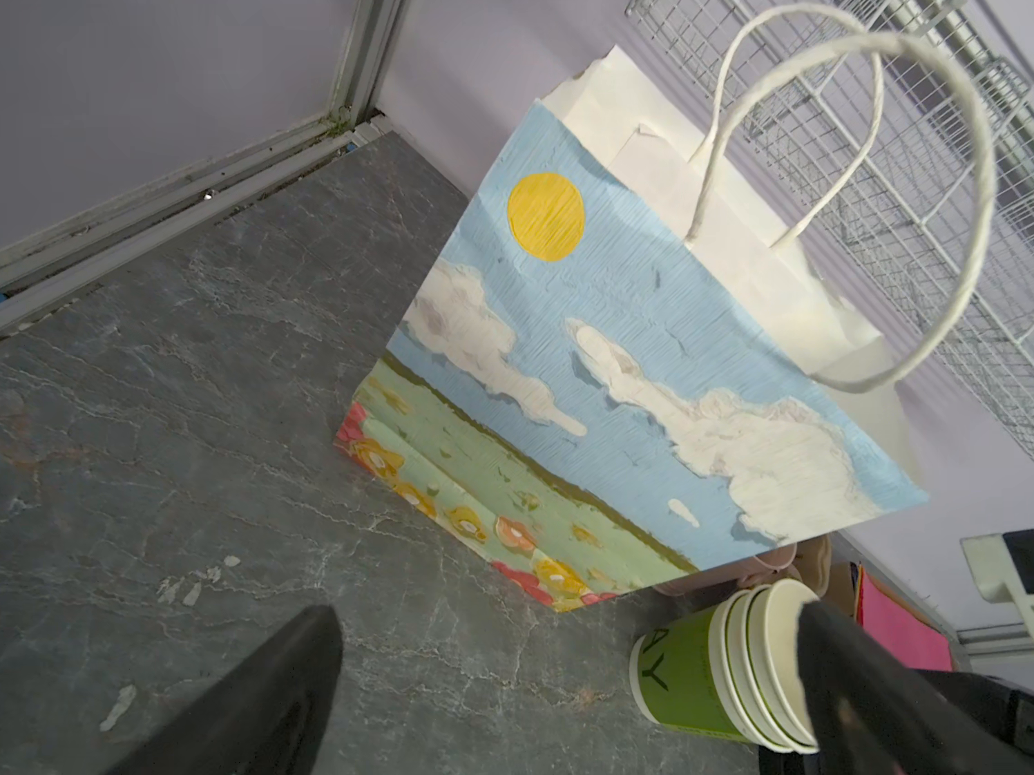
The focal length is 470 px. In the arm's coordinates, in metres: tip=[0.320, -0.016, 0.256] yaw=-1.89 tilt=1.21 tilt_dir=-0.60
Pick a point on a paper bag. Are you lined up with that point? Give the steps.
Paper bag: at (605, 391)
Where the gripper would land if it went straight down: (289, 713)
Error right in the picture ≈ 0.056 m
Error up in the picture ≈ 0.101 m
Picture right, in the arm's axes = (cos(yaw), sin(yaw)) = (cos(-1.89), sin(-1.89)) = (-0.314, -0.949)
Picture up, in the arm's axes = (-sin(yaw), cos(yaw)) = (0.949, -0.314)
Move = error right × picture right + error up × picture up = 0.056 × (-0.314, -0.949) + 0.101 × (0.949, -0.314) = (0.078, -0.085) m
Target = tip + move = (0.320, -0.016) + (0.078, -0.085) = (0.398, -0.101) m
Distance to move = √(0.078² + (-0.085)²) = 0.115 m
Lined up (within 0.02 m)? 0.115 ≥ 0.02, so no
